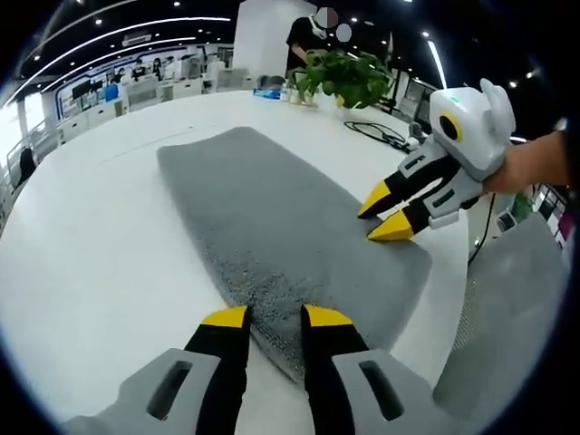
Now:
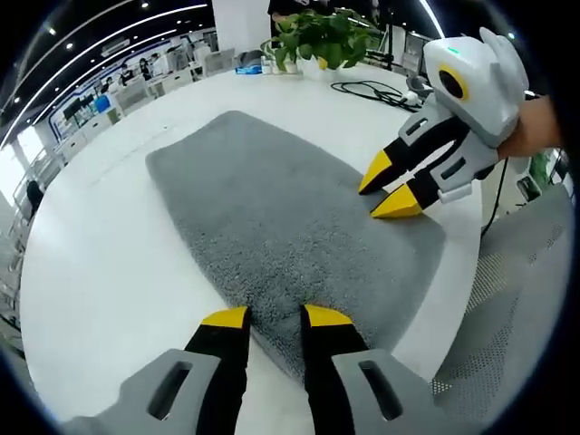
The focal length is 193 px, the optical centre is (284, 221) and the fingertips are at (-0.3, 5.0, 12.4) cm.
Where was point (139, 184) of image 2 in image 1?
[145, 176]
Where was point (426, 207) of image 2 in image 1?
[417, 231]
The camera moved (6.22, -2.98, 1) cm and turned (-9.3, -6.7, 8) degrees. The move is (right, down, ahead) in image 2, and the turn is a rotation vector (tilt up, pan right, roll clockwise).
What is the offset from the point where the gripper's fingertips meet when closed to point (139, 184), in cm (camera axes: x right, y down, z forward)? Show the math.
In image 1: (145, 176)
Lens distortion: too large to triangulate
Depth: about 23.2 cm
Right of the camera: about -22.4 cm
Down from the camera: about -5.7 cm
From the fingertips = (right, down, depth) - fingertips = (-22.4, -5.7, 23.2) - (-0.3, 5.0, 12.4) = (-22.1, -10.7, 10.8) cm
Between the fingers? no
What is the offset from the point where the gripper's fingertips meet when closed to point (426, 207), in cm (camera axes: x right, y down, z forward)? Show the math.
In image 1: (417, 231)
Lens distortion: too large to triangulate
Depth: about 13.0 cm
Right of the camera: about 12.0 cm
Down from the camera: about -1.2 cm
From the fingertips = (right, down, depth) - fingertips = (12.0, -1.2, 13.0) - (-0.3, 5.0, 12.4) = (12.3, -6.2, 0.6) cm
Between the fingers? no
